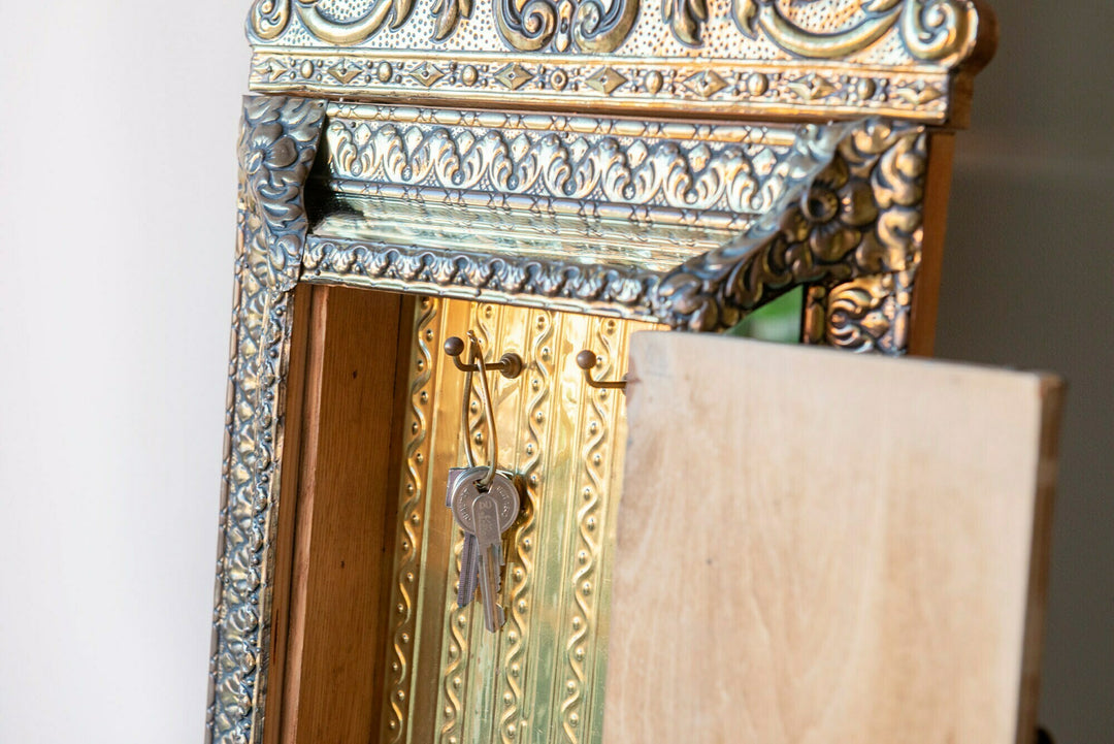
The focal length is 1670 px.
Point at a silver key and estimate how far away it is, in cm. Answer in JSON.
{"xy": [487, 532], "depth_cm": 57.3}
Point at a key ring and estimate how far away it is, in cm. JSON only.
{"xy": [487, 410], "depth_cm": 57.1}
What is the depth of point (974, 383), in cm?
40.3
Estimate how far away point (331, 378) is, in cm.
57.2
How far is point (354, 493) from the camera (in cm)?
58.8
